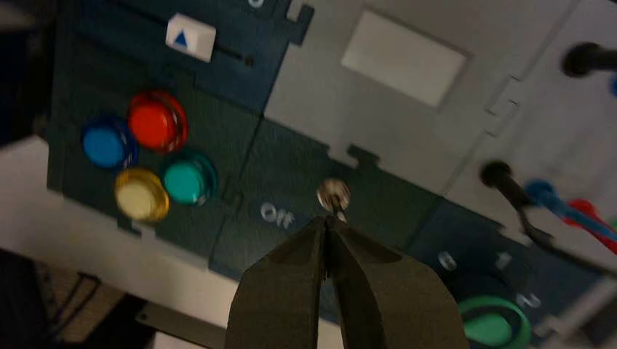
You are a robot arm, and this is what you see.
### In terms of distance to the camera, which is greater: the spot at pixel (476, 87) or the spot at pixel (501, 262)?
the spot at pixel (501, 262)

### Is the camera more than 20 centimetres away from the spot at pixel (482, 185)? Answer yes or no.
no

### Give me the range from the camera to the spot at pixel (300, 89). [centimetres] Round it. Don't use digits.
fifteen centimetres

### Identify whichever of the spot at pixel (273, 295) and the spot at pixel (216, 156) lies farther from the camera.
the spot at pixel (216, 156)

